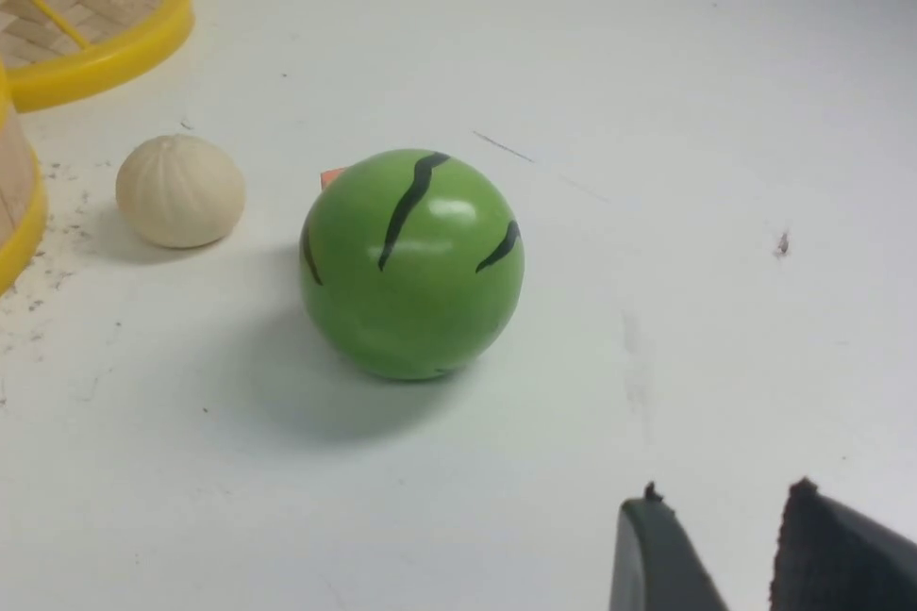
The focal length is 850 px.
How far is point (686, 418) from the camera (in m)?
0.287
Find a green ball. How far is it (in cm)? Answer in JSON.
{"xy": [409, 243], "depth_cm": 25.5}
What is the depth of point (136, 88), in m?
0.481
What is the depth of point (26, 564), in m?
0.254
